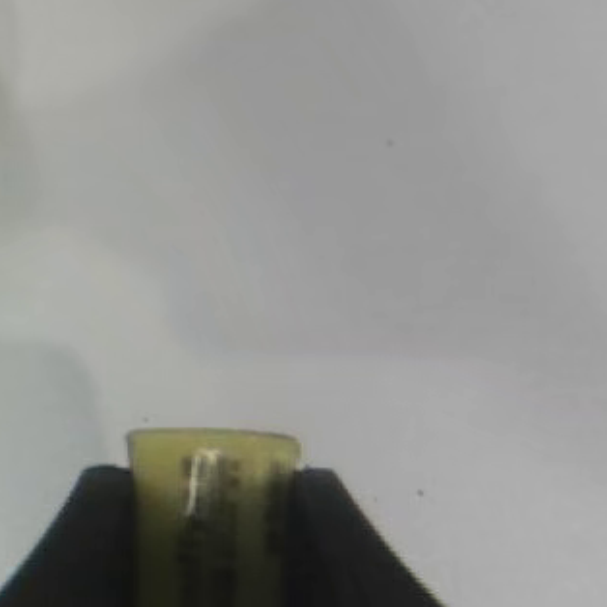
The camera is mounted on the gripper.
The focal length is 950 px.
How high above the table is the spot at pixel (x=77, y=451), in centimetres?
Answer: It's 0 cm up.
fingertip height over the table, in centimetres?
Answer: I'd estimate 7 cm.
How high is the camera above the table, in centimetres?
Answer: The camera is at 19 cm.
